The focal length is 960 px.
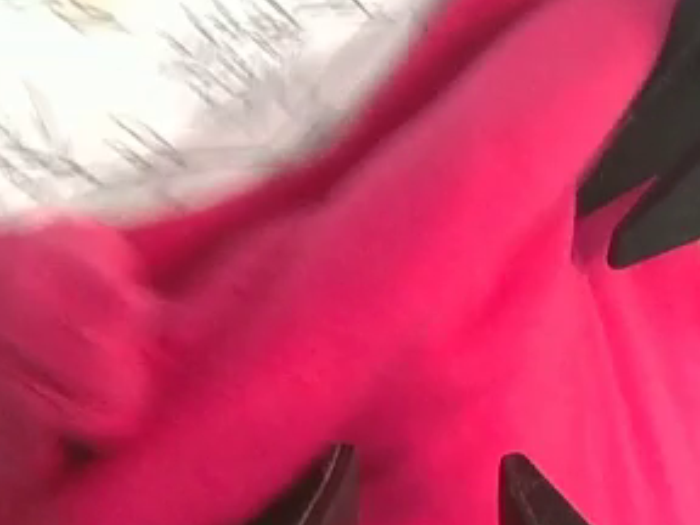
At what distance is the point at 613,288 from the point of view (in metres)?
0.23

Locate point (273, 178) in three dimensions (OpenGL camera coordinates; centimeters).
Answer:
(-1.2, 1.3, -15.6)

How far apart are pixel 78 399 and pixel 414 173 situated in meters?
0.07

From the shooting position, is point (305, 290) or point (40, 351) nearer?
point (40, 351)

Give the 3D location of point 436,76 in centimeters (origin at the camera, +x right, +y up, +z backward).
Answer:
(1.7, 3.6, -19.0)

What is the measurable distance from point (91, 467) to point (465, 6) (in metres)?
0.12

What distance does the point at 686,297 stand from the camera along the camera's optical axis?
26.1 centimetres

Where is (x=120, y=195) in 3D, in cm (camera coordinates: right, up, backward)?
(-3.0, 0.9, -13.1)

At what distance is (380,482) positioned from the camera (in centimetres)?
15.9

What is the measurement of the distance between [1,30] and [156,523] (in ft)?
0.20

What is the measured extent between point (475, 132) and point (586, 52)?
0.04 meters

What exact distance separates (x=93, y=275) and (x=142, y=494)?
0.03 meters

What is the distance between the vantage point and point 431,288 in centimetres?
14.9

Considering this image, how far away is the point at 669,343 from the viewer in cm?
25.3

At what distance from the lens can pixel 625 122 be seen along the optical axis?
217 mm

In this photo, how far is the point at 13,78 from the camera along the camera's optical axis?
0.12m

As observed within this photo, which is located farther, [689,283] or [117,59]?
[689,283]

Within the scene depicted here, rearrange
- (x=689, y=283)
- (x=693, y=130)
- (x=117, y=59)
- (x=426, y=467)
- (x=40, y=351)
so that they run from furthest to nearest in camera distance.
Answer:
(x=689, y=283) > (x=693, y=130) > (x=426, y=467) > (x=117, y=59) > (x=40, y=351)

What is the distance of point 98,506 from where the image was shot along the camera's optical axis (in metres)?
0.11

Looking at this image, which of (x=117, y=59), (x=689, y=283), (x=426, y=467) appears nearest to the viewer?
(x=117, y=59)

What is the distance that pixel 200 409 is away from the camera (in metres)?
0.12

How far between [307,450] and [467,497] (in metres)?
0.04

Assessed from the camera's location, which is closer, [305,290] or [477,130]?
[305,290]
